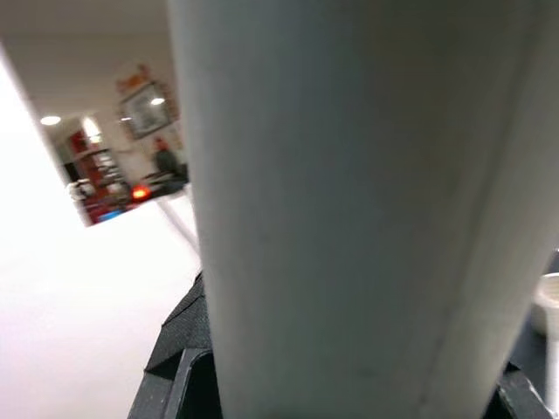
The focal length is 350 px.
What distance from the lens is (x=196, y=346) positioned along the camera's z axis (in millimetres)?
66

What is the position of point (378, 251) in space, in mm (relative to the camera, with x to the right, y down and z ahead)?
(13, 6, 46)

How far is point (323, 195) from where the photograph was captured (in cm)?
4.5

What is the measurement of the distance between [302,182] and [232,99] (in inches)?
0.54

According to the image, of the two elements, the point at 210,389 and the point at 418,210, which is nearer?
the point at 418,210

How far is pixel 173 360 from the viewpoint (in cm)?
6.6

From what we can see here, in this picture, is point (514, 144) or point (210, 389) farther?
point (210, 389)

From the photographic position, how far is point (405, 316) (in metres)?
0.049

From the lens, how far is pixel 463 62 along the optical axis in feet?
0.128

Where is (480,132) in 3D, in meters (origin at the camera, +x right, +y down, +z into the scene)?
(0.024, -0.009, 0.041)

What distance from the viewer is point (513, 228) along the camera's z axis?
46mm

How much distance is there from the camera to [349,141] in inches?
1.64

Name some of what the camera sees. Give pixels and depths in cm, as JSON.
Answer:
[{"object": "leg", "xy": [350, 217], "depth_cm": 4.5}]

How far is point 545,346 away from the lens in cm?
37.6

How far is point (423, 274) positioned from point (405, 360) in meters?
0.016

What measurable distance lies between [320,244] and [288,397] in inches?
1.19

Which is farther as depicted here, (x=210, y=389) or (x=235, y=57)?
(x=210, y=389)

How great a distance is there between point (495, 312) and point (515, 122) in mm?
28
